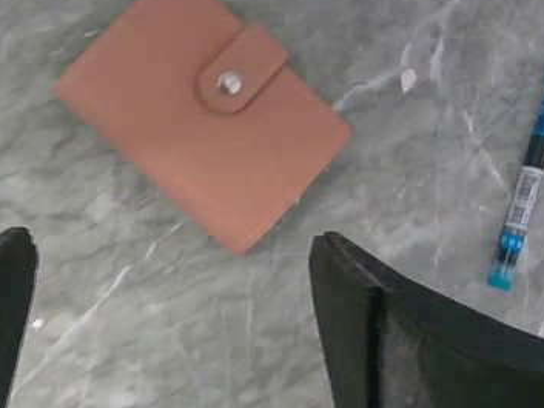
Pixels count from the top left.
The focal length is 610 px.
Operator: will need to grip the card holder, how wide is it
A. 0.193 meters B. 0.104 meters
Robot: B
